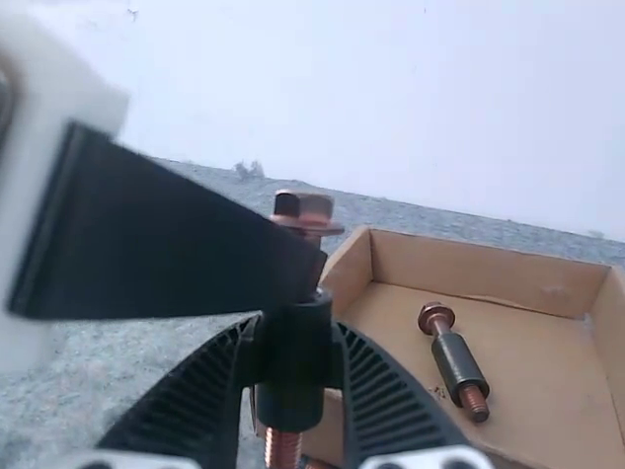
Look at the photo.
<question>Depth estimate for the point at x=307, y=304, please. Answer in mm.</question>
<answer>112</answer>
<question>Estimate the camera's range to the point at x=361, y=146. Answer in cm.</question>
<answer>45.2</answer>
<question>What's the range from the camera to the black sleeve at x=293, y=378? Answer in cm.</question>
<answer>11.4</answer>
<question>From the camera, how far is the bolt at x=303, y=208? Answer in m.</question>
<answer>0.113</answer>
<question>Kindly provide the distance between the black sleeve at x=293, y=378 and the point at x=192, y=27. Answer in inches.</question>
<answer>18.9</answer>
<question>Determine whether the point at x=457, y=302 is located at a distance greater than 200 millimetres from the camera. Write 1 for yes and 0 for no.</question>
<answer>1</answer>
